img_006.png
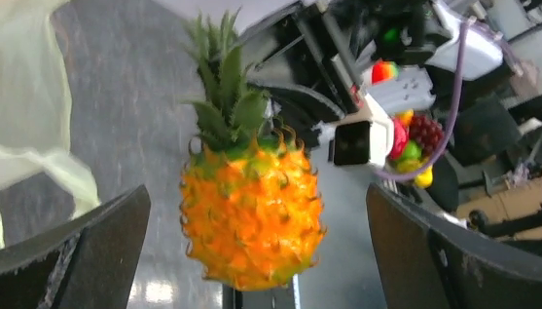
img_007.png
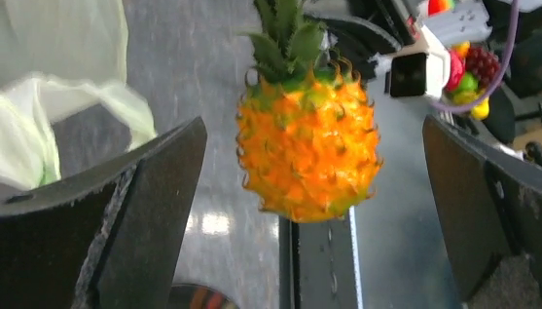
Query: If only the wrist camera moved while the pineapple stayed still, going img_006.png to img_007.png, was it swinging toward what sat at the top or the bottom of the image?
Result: the bottom
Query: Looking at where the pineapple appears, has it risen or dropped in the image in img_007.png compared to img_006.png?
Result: risen
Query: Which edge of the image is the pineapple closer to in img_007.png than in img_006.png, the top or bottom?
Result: top
